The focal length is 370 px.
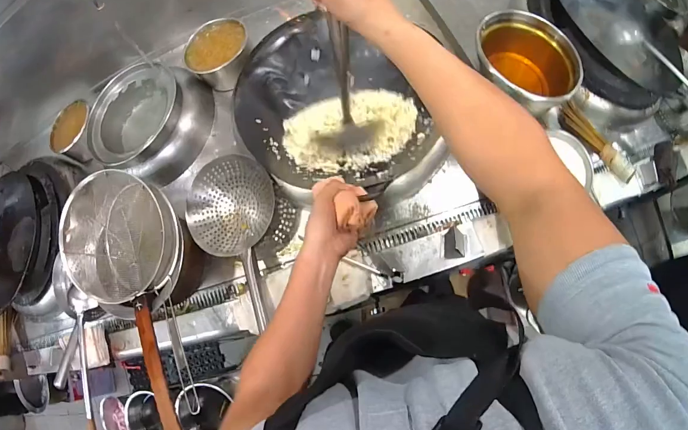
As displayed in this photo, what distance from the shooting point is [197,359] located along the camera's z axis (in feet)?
4.80

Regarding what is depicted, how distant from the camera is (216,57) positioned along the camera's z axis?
0.86 meters

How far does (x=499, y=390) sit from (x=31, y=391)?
74.59 inches

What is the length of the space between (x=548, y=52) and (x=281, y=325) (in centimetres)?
80.7

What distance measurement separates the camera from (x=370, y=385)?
281mm

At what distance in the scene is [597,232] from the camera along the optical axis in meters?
0.26

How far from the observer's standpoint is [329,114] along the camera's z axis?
712 mm

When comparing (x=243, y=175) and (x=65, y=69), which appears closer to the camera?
(x=243, y=175)

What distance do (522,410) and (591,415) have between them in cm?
4.5

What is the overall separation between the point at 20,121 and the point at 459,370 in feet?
5.73

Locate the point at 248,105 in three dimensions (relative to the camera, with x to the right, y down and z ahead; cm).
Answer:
(-19.5, -23.0, 72.1)

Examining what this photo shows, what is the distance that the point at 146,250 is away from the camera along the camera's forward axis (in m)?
0.69

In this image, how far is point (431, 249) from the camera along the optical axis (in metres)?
0.74

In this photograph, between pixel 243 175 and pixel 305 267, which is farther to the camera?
pixel 243 175

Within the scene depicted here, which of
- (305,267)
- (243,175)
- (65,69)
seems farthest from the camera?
(65,69)

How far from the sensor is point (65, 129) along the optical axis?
2.980 ft

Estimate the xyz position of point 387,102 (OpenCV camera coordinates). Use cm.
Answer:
(9.1, -22.7, 71.6)

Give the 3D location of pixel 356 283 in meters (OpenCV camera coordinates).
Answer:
(0.026, 0.134, 0.713)

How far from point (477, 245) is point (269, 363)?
1.639 ft

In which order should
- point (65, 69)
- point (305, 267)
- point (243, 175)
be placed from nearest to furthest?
point (305, 267) → point (243, 175) → point (65, 69)

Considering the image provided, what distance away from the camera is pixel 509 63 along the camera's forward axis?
2.318ft

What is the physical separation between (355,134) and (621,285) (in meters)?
0.51
